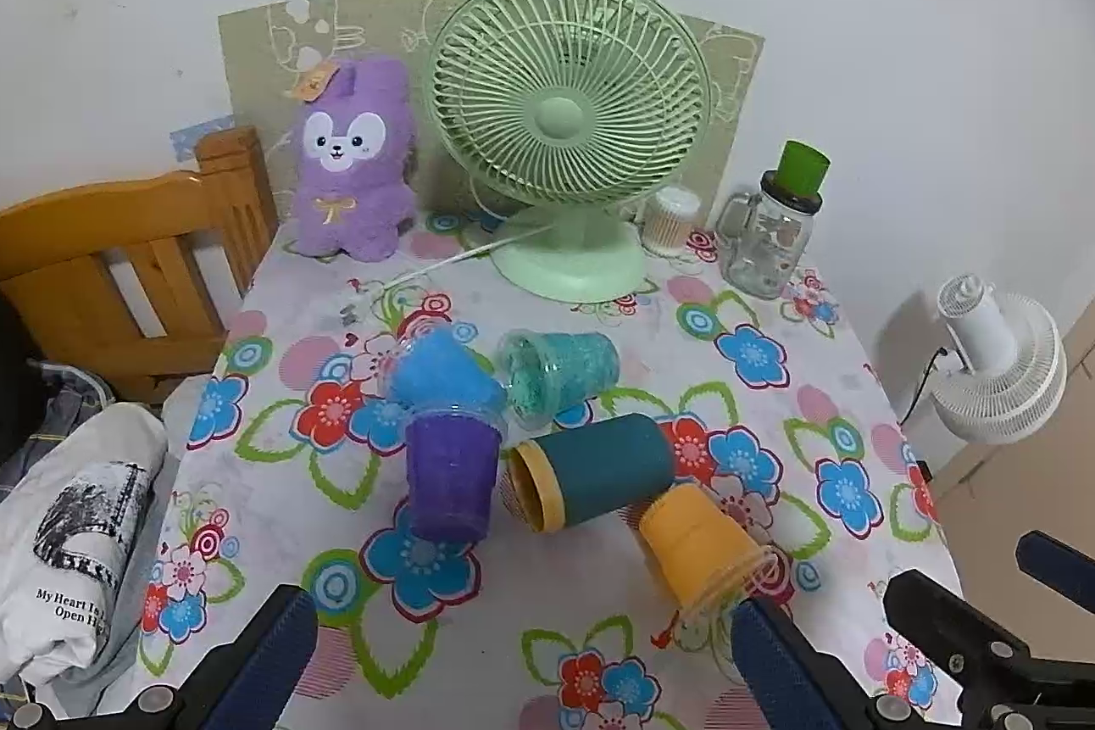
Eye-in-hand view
### Measuring each object's horizontal distance from the right edge of the image, which is farther, the plush toy or the teal glitter cup at (547, 374)?
the plush toy

### A slot cut to match the width of the plush toy is used for the purple cup at (453, 446). Is the slot too narrow or too wide for it?
too wide

### Would a robot that believes the orange cup at (697, 549) is further left than the plush toy in this view be mistaken?
yes

### Is `depth(the orange cup at (697, 549)) - depth(the plush toy)` negative or positive?
negative

### To make the purple cup at (453, 446)'s bounding box enclose the orange cup at (697, 549) as well, do you extend it on the left or right side?
right

### Would the plush toy overhang the gripper less than the purple cup at (453, 446) does?
no

